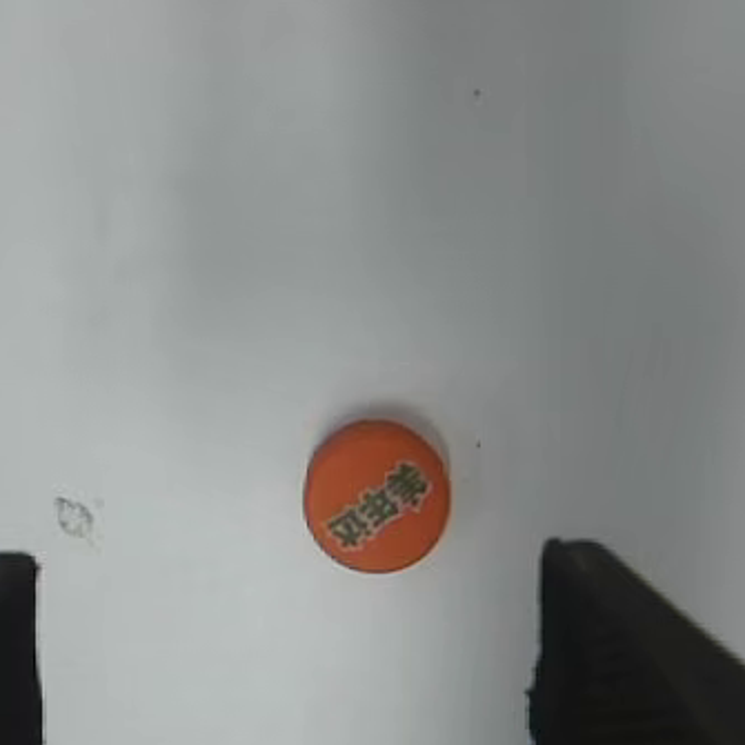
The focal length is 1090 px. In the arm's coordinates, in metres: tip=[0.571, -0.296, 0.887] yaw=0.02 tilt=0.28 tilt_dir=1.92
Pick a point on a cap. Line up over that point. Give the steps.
Cap: at (374, 490)
Where the gripper would land: (326, 456)
Offset right in the image ≈ 0.010 m
Offset up in the image ≈ -0.006 m
Image right, in the arm's axes = (cos(yaw), sin(yaw)) = (cos(0.02), sin(0.02)) = (1.000, 0.020)
Image up, in the arm's axes = (-sin(yaw), cos(yaw)) = (-0.020, 1.000)
Move = offset right × image right + offset up × image up = 0.010 × (1.000, 0.020) + (-0.006) × (-0.020, 1.000) = (0.010, -0.006) m
Goal = tip + move = (0.571, -0.296) + (0.010, -0.006) = (0.581, -0.302) m
Distance to move = √(0.010² + (-0.006)²) = 0.012 m
Lined up already (within 0.02 m)? 0.012 < 0.02, so yes
